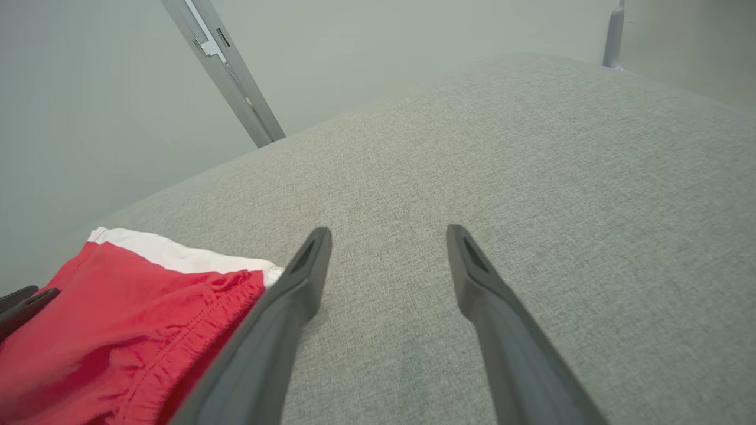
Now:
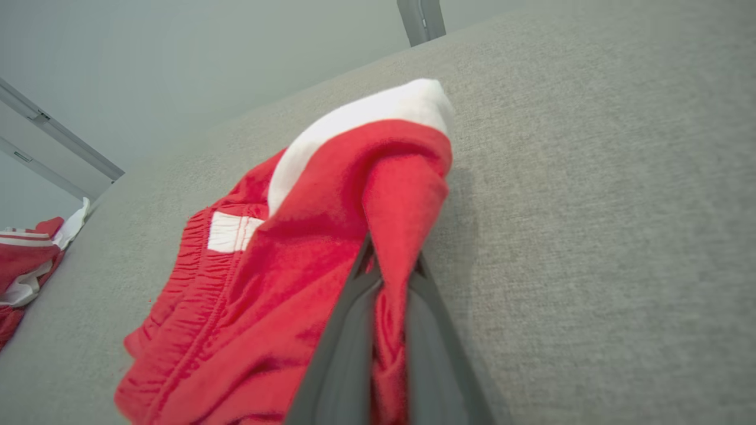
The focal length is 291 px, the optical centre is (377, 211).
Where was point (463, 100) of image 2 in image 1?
[234, 203]
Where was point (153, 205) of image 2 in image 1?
out of view
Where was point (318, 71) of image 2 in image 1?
[176, 175]
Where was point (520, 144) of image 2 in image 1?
[252, 229]
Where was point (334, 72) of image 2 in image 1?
[192, 174]
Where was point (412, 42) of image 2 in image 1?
[259, 146]
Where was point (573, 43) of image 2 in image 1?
[302, 161]
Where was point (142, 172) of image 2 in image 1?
out of view
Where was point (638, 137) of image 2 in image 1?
[304, 218]
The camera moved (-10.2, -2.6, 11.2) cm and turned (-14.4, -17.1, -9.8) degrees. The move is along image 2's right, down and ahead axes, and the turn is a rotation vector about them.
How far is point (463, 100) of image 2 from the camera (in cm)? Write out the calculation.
In image 1: (234, 203)
Lens distortion: small
Without the rotation = (234, 203) rotated by (14.4, 17.1, 9.8) degrees = (336, 115)
Disparity in x = 336 - 463 = -127 px
Pixels from centre = 336 - 377 = -41 px
Depth = (focal length × move right - pixels from centre × move ahead) / disparity = (291 × (-10.2) - (-41) × 11.2) / (-127) = (-2968.2 - (-459.2)) / (-127) = -2509 / (-127) = 19.8 cm
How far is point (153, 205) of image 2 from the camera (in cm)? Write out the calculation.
In image 1: out of view, so can't triangulate
Depth ≈ 30.7 cm
